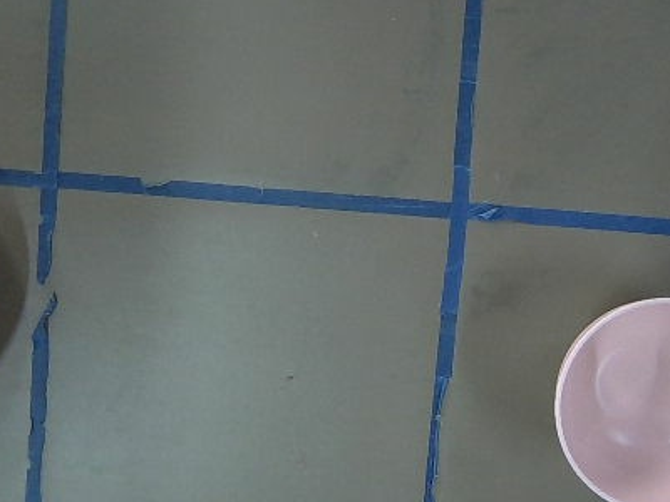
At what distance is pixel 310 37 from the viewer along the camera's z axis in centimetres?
45.3

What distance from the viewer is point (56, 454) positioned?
1.606ft

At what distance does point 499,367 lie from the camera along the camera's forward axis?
45.9 centimetres

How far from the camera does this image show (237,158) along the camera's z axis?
0.463 m

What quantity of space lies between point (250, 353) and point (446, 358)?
0.117 metres

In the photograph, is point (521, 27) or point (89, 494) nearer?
point (521, 27)

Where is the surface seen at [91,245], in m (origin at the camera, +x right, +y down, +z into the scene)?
(-0.143, -0.003, 0.476)

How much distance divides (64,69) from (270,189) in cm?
13.8

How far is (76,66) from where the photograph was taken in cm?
46.9

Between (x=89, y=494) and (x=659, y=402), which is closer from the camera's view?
(x=659, y=402)

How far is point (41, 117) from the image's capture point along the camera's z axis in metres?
0.473

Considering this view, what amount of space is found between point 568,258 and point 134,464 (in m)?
0.289

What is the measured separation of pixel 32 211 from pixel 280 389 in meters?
0.179

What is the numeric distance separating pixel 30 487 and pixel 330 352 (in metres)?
0.201

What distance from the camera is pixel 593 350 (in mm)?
447

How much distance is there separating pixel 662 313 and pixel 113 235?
1.055 feet

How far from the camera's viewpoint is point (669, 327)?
43.2cm

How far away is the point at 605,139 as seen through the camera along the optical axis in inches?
17.36

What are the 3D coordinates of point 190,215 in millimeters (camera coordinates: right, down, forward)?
(-85, -21, 469)

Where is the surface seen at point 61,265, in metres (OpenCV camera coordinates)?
(-0.161, 0.008, 0.479)
